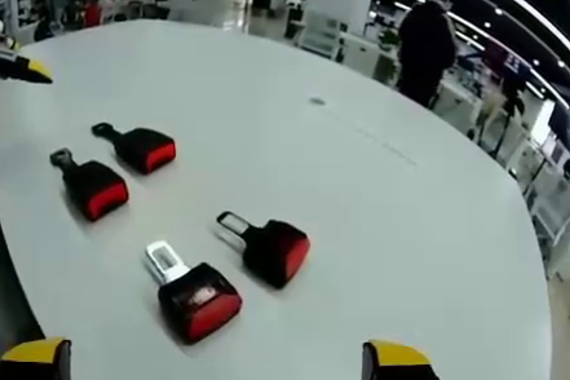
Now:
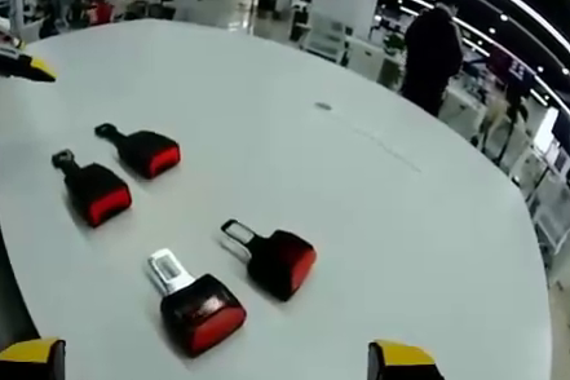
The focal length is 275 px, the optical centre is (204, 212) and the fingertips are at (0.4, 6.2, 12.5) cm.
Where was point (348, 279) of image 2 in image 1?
[343, 269]
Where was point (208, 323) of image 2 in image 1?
[205, 311]
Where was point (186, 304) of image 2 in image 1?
[183, 292]
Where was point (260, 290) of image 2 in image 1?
[255, 278]
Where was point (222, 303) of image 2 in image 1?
[219, 290]
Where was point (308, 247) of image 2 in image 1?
[301, 236]
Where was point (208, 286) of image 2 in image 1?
[204, 274]
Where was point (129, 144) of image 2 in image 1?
[126, 141]
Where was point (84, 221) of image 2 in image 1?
[83, 216]
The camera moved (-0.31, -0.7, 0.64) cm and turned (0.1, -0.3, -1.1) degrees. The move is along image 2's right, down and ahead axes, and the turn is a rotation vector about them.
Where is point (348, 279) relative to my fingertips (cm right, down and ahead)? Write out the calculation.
In image 1: (343, 269)
Lens distortion: too large to triangulate
Depth by eye ≈ 24.2 cm
Right of the camera ≈ 14.4 cm
Down from the camera ≈ 6.8 cm
Offset = (right, down, depth) - fingertips = (14.4, 6.8, 24.2) - (0.4, 6.2, 12.5) = (14.0, 0.6, 11.7) cm
Between the fingers? no
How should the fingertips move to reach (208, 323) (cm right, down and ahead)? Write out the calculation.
In image 1: (205, 311)
Lens distortion: too large to triangulate
Depth by eye ≈ 18.5 cm
Right of the camera ≈ 0.3 cm
Down from the camera ≈ 8.0 cm
Offset = (right, down, depth) - fingertips = (0.3, 8.0, 18.5) - (0.4, 6.2, 12.5) = (-0.1, 1.8, 6.0) cm
Between the fingers? no
